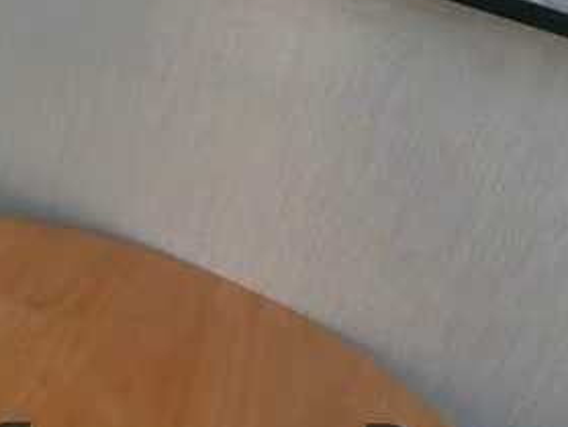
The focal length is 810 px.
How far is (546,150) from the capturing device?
0.501m

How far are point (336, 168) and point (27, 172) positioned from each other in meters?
0.250

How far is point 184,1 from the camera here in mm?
536

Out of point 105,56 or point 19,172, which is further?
point 19,172

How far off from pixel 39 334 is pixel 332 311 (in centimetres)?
21.0

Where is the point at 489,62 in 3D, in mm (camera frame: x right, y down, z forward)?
(116, -87, 494)

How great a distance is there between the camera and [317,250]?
0.570 meters

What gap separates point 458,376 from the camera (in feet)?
1.870

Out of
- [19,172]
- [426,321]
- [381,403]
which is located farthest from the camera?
[19,172]

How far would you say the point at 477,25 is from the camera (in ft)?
1.601

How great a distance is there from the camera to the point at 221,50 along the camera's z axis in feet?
1.772

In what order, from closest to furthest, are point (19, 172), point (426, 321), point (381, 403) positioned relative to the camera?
point (381, 403) → point (426, 321) → point (19, 172)

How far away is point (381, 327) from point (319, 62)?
0.188 metres

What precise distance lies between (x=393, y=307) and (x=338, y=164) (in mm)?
106

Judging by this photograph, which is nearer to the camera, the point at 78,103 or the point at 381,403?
the point at 381,403

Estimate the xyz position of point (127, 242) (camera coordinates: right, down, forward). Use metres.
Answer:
(-0.121, 0.022, 0.616)

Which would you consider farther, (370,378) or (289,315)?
(289,315)

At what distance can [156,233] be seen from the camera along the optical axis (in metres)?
0.607

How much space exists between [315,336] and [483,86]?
19.7 centimetres

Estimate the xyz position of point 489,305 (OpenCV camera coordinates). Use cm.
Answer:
(12.9, 5.9, 54.6)

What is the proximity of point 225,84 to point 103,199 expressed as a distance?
0.457 feet

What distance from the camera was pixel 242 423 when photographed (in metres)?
0.466

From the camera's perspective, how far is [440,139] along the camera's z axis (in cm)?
51.8
